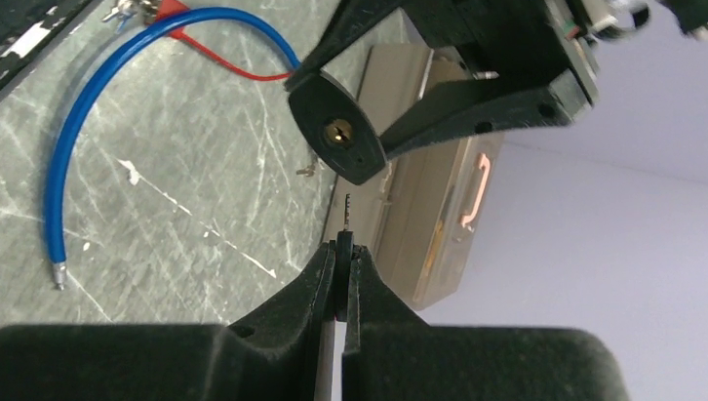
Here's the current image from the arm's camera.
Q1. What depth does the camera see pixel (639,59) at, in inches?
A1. Looks like 25.2 inches.

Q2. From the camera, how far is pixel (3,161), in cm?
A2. About 33.9 centimetres from the camera.

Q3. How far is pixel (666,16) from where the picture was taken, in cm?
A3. The camera is 56.6 centimetres from pixel (666,16).

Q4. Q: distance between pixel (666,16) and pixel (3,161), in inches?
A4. About 30.5 inches apart.

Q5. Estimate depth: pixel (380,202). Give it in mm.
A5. 674 millimetres, roughly.

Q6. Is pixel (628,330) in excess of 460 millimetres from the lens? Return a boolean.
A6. True

